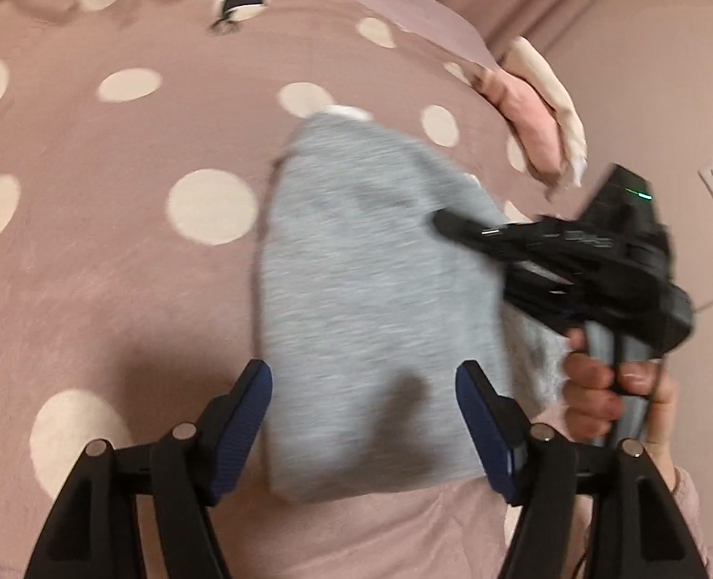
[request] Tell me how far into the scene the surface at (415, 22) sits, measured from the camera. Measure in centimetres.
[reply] 59.9 centimetres
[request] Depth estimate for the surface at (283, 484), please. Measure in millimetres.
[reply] 133 millimetres
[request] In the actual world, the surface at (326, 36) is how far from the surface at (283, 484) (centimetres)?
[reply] 46.2 centimetres
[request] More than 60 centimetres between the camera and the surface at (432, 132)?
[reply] No
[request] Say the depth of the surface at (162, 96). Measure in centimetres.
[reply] 23.6 centimetres
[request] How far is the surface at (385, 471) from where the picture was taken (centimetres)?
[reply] 13.9 centimetres
